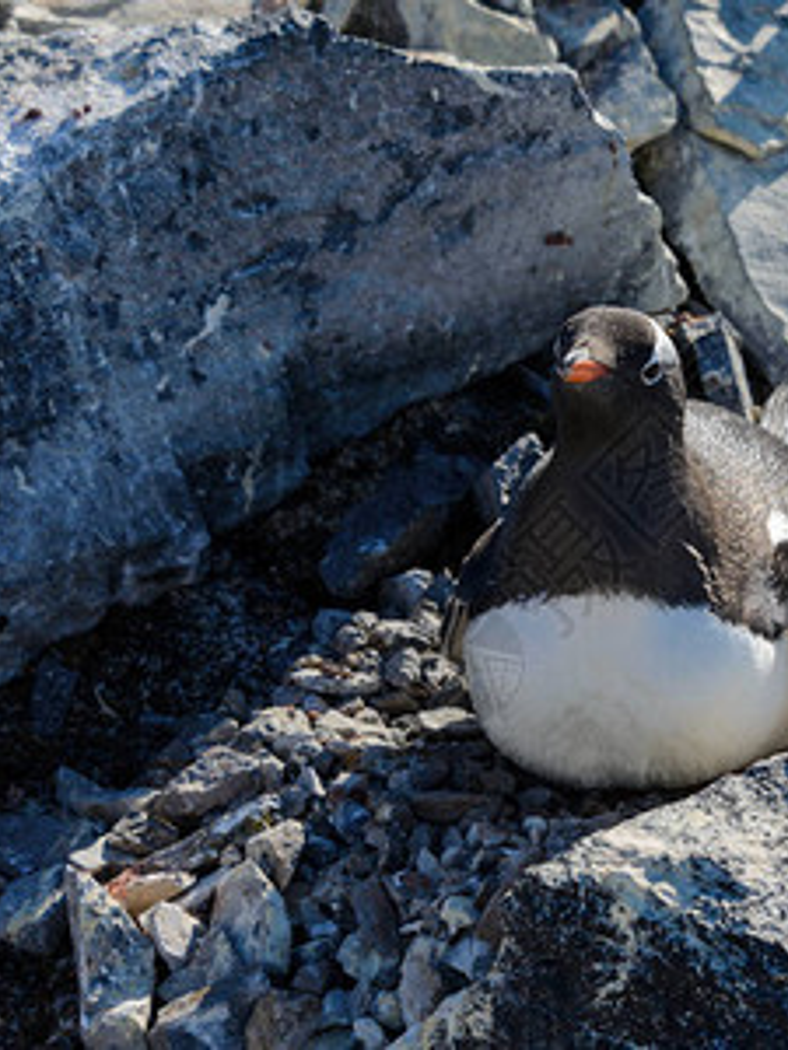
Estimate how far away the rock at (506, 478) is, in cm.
586.3
